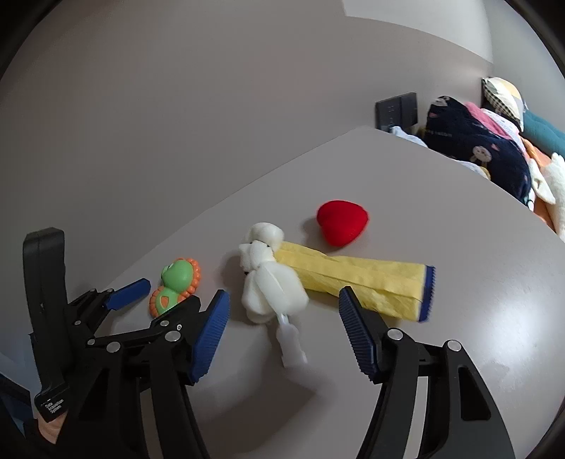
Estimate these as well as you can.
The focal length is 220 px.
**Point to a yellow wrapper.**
364,279

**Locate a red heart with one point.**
341,221

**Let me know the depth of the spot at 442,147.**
35.6 centimetres.

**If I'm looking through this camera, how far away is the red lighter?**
Not in the image.

